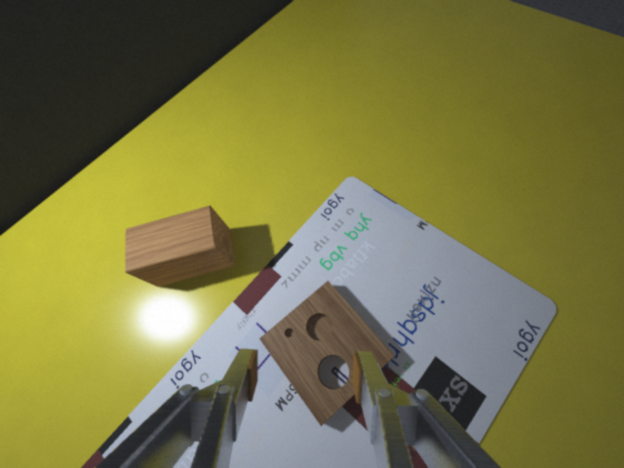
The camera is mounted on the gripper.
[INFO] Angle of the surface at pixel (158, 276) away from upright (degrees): 0
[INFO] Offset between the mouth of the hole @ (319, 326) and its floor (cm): 1.0
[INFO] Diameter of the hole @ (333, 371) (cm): 3.4
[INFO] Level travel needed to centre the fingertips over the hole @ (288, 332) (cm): 6.0
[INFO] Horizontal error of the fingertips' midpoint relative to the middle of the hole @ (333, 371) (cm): 0.5
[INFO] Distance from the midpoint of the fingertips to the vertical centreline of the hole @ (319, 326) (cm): 4.6
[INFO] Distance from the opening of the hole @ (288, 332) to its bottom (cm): 0.7
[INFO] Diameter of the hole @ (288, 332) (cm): 1.0
